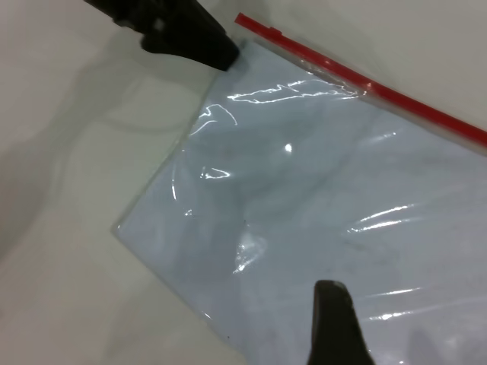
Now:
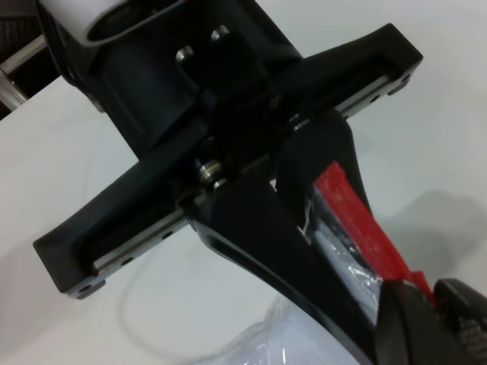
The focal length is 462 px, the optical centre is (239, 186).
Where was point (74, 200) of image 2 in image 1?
[24, 130]
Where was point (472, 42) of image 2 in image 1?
out of view
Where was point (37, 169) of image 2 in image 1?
out of view
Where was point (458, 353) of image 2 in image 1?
on the gripper
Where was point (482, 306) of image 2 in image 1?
on the gripper
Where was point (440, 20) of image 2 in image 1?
out of view
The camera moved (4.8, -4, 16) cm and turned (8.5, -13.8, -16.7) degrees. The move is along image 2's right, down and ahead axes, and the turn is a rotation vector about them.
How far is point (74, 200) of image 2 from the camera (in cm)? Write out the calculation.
In image 1: (24, 130)
Lens distortion: small
Without the rotation = (24, 130) rotated by (-8.5, 13.8, 16.7) degrees = (162, 161)
Disparity in x = 162 − 74 = 88 px
Pixels from centre = 162 − 239 = -77 px
Depth = (focal length × move right − pixels from centre × move ahead) / disparity = (462 × 4.8 − (-77) × 16) / 88 = (2217.6 − (-1232)) / 88 = 3449.6 / 88 = 39.2 cm
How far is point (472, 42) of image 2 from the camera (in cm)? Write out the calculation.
In image 1: out of view, so can't triangulate
Depth ≈ 29.9 cm
